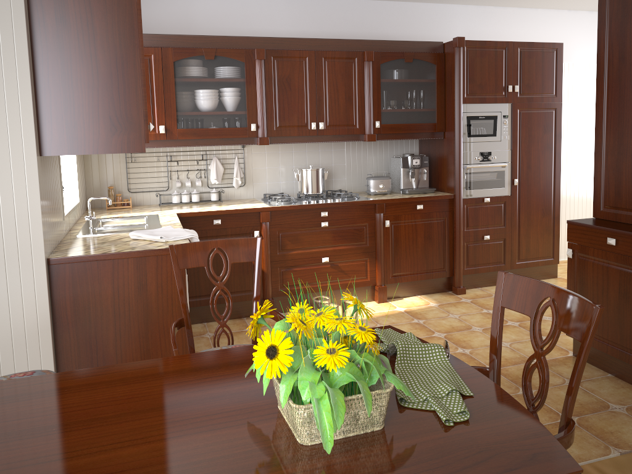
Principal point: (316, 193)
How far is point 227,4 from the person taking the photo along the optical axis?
4.29 meters

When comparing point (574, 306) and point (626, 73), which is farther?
point (626, 73)

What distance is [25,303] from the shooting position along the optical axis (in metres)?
2.27

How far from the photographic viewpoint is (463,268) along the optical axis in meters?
4.49

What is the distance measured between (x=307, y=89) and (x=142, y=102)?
5.94 ft

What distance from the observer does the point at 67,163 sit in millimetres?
3567

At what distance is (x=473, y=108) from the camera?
173 inches

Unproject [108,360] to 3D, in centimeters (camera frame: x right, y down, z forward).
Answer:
(-95, 77, 249)

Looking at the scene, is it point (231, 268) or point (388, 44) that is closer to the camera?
point (231, 268)

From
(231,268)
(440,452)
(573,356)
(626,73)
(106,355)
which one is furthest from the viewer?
(231,268)

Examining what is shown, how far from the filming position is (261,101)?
395 centimetres

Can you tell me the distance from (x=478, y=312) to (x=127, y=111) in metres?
2.81

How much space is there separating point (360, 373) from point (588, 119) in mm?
5289

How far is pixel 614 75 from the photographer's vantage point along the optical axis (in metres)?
2.91

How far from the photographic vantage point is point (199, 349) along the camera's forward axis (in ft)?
11.2

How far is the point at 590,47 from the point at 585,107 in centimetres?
58

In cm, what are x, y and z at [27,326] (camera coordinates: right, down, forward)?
(-121, 56, 228)

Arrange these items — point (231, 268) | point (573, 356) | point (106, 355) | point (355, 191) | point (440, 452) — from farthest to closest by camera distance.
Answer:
point (355, 191), point (231, 268), point (573, 356), point (106, 355), point (440, 452)

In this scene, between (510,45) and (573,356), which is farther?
(510,45)

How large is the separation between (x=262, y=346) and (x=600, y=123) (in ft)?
8.90

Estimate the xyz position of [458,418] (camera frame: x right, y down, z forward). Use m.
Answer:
(0.28, 0.43, 1.05)

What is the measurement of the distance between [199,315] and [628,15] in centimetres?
321

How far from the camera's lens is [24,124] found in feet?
7.33
